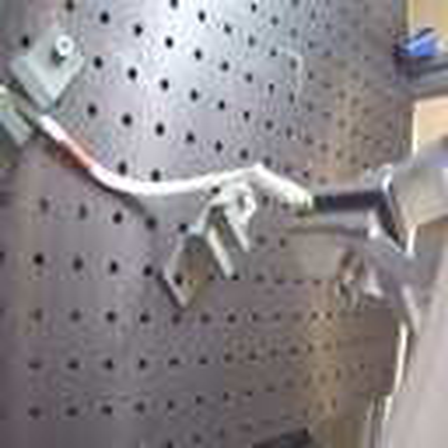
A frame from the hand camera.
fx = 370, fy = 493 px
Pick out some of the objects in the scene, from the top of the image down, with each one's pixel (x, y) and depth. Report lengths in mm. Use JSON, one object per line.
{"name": "blue plastic object", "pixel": [421, 43], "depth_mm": 423}
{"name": "gray metal bracket", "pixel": [50, 64], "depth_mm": 197}
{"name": "gray metal bracket", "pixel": [12, 124], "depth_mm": 165}
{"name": "gray metal bracket", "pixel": [218, 229], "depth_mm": 263}

